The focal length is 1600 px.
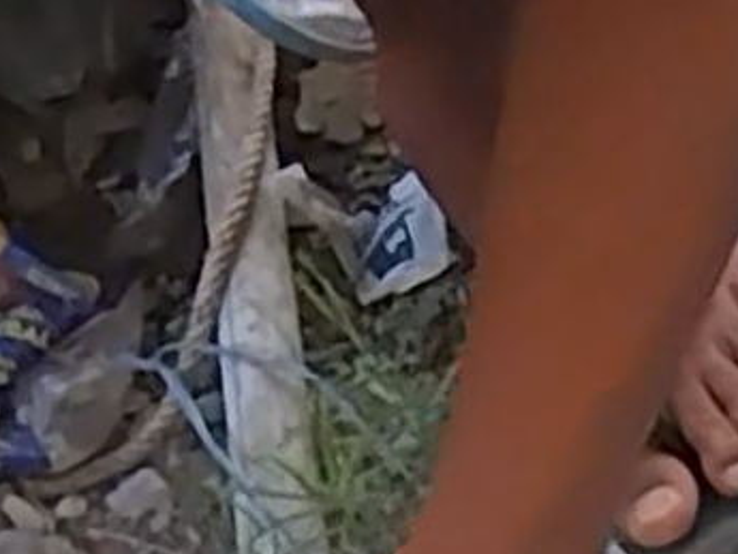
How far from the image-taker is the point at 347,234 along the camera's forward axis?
69.6 cm

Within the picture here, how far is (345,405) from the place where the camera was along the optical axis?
0.644m

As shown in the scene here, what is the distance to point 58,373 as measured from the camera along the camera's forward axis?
0.662 m

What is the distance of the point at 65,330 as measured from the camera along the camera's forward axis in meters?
0.675

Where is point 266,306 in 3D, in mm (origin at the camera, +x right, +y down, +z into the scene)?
(-40, 12, 640)

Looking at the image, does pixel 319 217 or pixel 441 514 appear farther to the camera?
pixel 319 217

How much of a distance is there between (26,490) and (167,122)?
167 millimetres

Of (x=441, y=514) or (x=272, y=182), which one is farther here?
(x=272, y=182)

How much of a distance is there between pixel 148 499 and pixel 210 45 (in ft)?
0.661

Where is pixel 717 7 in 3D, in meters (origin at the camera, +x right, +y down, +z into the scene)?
(0.083, -0.064, 0.375)

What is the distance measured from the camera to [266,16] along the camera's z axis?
0.690m

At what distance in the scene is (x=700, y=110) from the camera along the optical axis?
0.379 metres

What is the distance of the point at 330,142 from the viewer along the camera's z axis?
73.5 centimetres

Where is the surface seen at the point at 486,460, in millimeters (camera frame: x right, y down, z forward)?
(30, 46, 403)

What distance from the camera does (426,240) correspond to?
0.664 metres

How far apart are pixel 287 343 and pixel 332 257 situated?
0.259ft

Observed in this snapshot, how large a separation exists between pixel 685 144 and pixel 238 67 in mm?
362

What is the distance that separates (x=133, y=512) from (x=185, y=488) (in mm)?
26

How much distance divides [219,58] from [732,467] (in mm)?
305

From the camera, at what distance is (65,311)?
67.8cm
